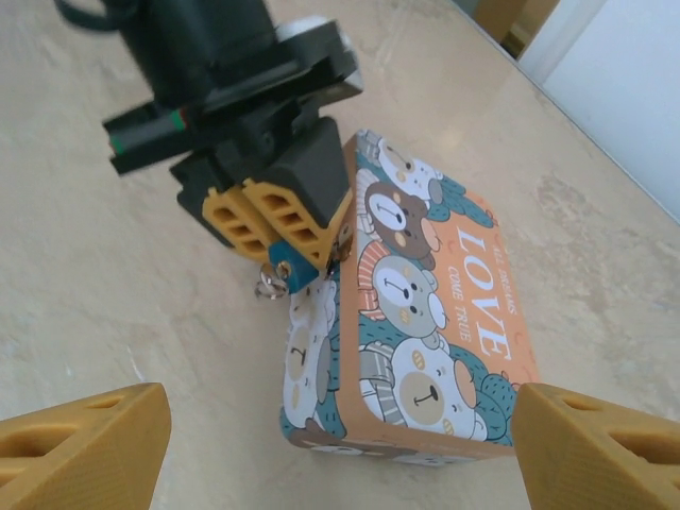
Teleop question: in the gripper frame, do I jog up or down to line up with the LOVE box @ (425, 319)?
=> Down.
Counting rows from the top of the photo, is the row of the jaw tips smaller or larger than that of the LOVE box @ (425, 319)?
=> Larger.
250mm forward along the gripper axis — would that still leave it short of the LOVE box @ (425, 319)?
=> Nope.
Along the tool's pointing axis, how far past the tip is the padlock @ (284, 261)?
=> About 9.9cm.
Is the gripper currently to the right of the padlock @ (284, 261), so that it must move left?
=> Yep.
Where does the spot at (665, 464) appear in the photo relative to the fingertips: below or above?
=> Below.
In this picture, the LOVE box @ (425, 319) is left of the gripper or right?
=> Right.
